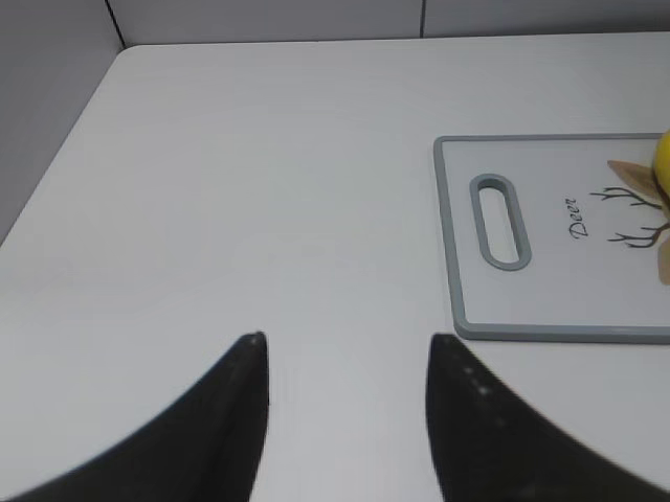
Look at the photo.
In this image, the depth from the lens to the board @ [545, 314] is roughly 38.9 centimetres.
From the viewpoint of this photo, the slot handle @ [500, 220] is 45.8 centimetres away.
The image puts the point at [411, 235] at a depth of 45.2 centimetres.
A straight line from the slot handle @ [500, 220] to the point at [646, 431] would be 19.4 centimetres long.
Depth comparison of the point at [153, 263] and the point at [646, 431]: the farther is the point at [153, 263].
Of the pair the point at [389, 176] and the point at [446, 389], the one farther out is the point at [389, 176].
